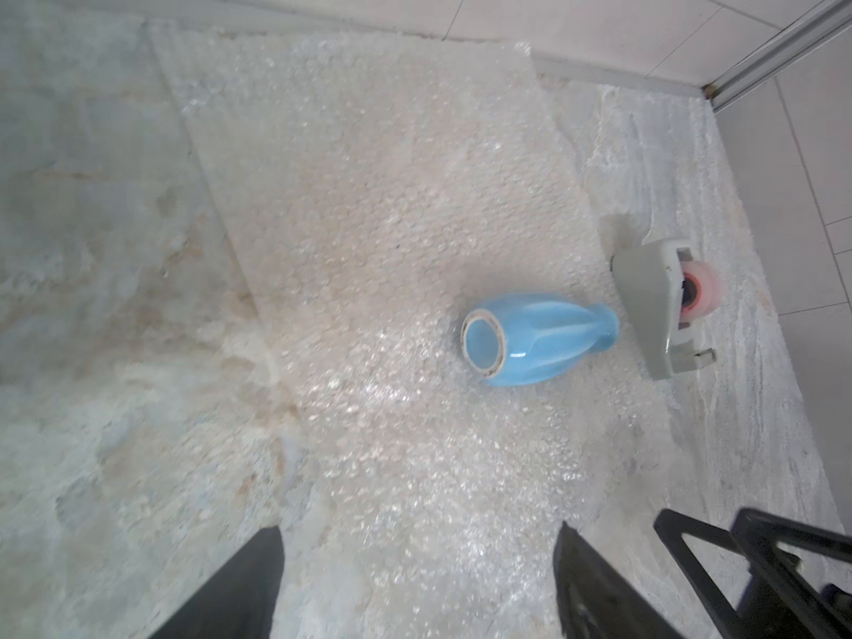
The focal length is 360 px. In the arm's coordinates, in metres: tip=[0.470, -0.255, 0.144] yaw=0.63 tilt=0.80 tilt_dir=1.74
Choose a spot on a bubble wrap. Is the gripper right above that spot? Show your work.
Bubble wrap: pixel (393, 194)
Going straight down, the gripper lands at: (332, 469)
Gap right in the image ~ 0.031 m
Gap up in the image ~ 0.169 m
Image right, in the arm's axes = (cos(yaw), sin(yaw)) = (cos(0.63), sin(0.63)) = (0.808, 0.589)
Image up, in the arm's axes = (-sin(yaw), cos(yaw)) = (-0.589, 0.808)
Move = gap right * image right + gap up * image up = 0.031 * (0.808, 0.589) + 0.169 * (-0.589, 0.808) = (-0.074, 0.155) m
Goal = tip + move = (0.470, -0.255) + (-0.074, 0.155) = (0.396, -0.100) m
Length of the move = sqrt((-0.074)**2 + 0.155**2) = 0.172 m
Lined up (within 0.02 m)? 0.172 >= 0.02, so no
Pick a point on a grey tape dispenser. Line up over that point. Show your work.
Grey tape dispenser: pixel (658, 310)
Going straight down, the gripper lands at: (332, 469)
Gap right in the image ~ 0.267 m
Gap up in the image ~ 0.111 m
Image right, in the arm's axes = (cos(yaw), sin(yaw)) = (cos(0.63), sin(0.63)) = (0.808, 0.589)
Image up, in the arm's axes = (-sin(yaw), cos(yaw)) = (-0.589, 0.808)
Move = gap right * image right + gap up * image up = 0.267 * (0.808, 0.589) + 0.111 * (-0.589, 0.808) = (0.150, 0.247) m
Goal = tip + move = (0.470, -0.255) + (0.150, 0.247) = (0.620, -0.008) m
Length of the move = sqrt(0.150**2 + 0.247**2) = 0.289 m
Already lined up (within 0.02 m)? 0.289 >= 0.02, so no
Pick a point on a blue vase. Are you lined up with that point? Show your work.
Blue vase: pixel (535, 338)
Going straight down, the gripper lands at: (332, 469)
Gap right in the image ~ 0.115 m
Gap up in the image ~ 0.073 m
Image right, in the arm's axes = (cos(yaw), sin(yaw)) = (cos(0.63), sin(0.63)) = (0.808, 0.589)
Image up, in the arm's axes = (-sin(yaw), cos(yaw)) = (-0.589, 0.808)
Move = gap right * image right + gap up * image up = 0.115 * (0.808, 0.589) + 0.073 * (-0.589, 0.808) = (0.050, 0.127) m
Goal = tip + move = (0.470, -0.255) + (0.050, 0.127) = (0.520, -0.128) m
Length of the move = sqrt(0.050**2 + 0.127**2) = 0.136 m
Lined up (within 0.02 m)? 0.136 >= 0.02, so no
